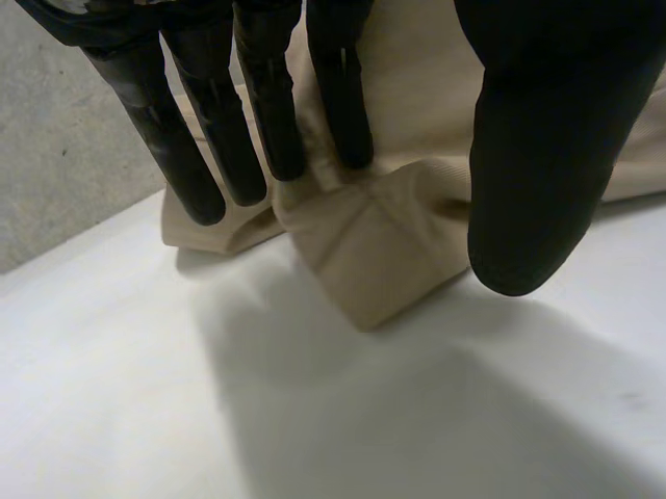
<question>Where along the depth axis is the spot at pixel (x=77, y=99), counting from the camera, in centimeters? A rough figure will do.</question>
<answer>52 centimeters</answer>
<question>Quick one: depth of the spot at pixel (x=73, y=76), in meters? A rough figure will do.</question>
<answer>0.51 meters</answer>
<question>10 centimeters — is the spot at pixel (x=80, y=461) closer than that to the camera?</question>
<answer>Nope</answer>
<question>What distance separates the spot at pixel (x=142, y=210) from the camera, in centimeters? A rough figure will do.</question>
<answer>55 centimeters</answer>
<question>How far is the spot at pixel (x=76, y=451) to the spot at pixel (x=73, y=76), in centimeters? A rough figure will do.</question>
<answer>46 centimeters</answer>
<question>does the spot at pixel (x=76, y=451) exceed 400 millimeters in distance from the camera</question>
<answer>Nope</answer>
